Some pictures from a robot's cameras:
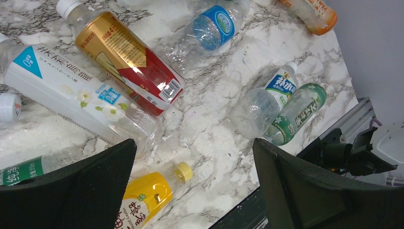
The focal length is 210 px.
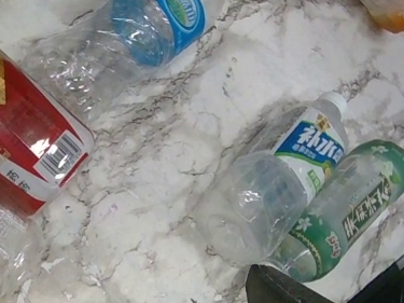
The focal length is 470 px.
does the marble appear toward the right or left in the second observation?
right
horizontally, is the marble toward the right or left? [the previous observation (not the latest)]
right
